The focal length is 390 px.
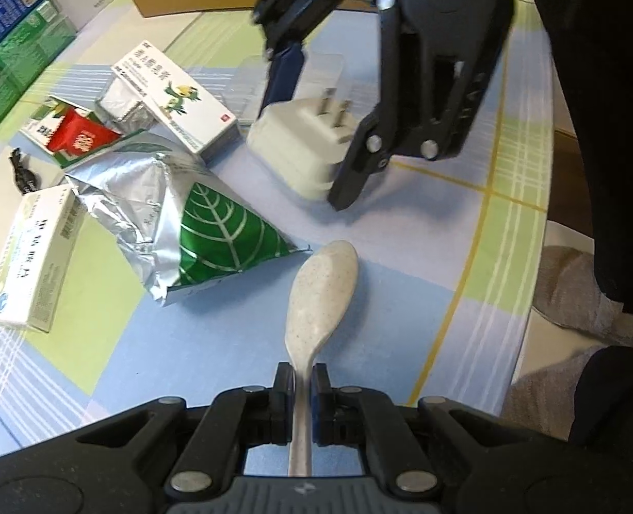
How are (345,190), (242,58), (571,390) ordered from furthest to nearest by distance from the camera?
1. (571,390)
2. (242,58)
3. (345,190)

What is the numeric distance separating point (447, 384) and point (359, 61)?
257mm

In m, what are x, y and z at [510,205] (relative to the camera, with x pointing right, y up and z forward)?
(0.117, 0.032, 0.211)

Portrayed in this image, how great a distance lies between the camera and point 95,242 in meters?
0.26

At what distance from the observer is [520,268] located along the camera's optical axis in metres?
0.19

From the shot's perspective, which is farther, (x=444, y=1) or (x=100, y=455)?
(x=444, y=1)

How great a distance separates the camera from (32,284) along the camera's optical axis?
222 millimetres

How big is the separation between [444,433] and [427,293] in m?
0.13

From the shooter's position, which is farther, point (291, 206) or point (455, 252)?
point (291, 206)

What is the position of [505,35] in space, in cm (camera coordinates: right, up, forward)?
(7.0, 8.2, 11.2)

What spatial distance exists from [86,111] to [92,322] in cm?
19.7

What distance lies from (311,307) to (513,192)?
148 mm

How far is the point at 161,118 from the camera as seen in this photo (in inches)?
9.67

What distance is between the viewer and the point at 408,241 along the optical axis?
0.21 m

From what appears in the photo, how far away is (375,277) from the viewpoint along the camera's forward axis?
20.7cm

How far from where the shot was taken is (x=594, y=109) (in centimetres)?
26.7

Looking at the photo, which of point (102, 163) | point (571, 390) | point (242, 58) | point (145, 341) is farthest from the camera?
point (571, 390)

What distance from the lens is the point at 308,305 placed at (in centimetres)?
16.5

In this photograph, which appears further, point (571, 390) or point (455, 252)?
point (571, 390)

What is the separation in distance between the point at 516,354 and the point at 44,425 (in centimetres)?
29.8

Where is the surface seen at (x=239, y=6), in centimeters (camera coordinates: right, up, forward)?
(-8.6, 29.1, 37.0)

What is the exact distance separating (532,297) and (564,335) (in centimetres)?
36.1

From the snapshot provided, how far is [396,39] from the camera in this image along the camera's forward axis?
5.32 inches
